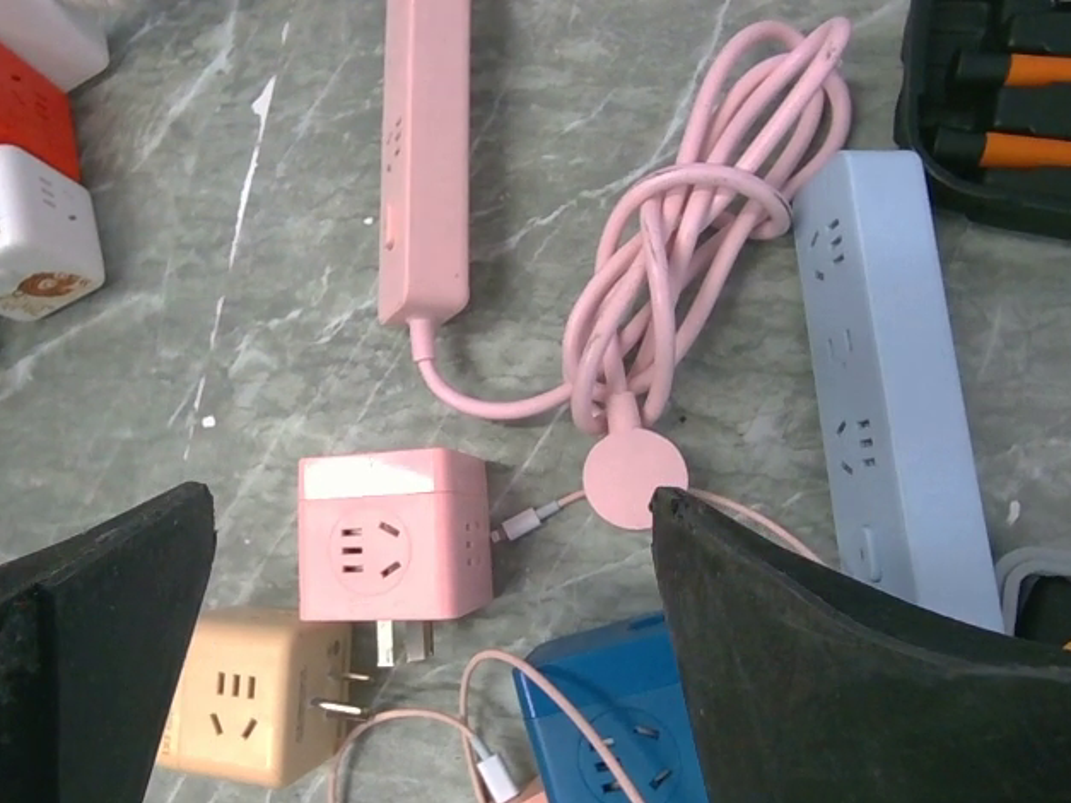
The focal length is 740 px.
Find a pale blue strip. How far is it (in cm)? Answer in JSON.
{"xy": [882, 376], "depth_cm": 23.4}
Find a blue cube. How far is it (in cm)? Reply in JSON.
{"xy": [668, 725], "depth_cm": 22.6}
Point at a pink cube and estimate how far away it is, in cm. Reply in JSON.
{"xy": [390, 533], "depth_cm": 25.8}
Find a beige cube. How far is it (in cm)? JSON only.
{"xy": [251, 694], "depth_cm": 26.8}
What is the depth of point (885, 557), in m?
0.235
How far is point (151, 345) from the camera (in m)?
0.370
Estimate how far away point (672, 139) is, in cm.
31.1
